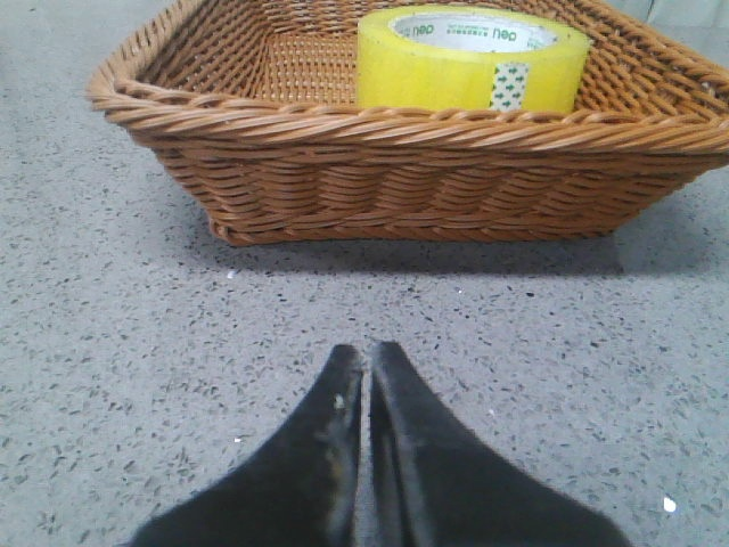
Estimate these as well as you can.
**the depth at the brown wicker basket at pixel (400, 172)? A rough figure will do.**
8 in.

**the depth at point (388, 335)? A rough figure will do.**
8 in.

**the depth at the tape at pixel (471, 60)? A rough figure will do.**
9 in.

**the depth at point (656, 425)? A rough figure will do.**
7 in.

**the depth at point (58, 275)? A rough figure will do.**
8 in.

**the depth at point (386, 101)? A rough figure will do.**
10 in.

